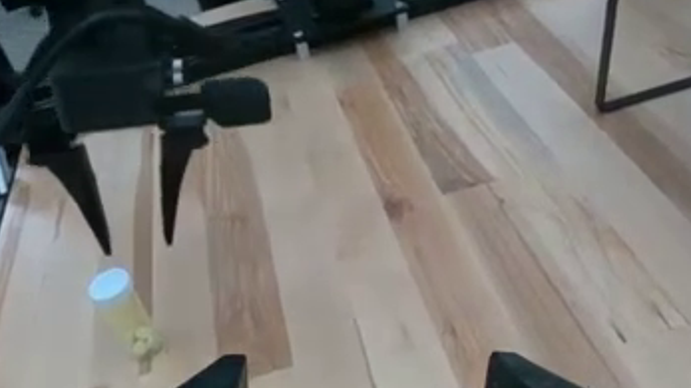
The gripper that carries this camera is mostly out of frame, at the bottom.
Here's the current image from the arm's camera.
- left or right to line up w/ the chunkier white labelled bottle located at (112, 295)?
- left
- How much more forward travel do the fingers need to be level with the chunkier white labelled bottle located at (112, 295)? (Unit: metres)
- around 0.261 m
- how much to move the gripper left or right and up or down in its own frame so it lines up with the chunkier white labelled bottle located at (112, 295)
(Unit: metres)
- left: 0.127 m; down: 0.092 m
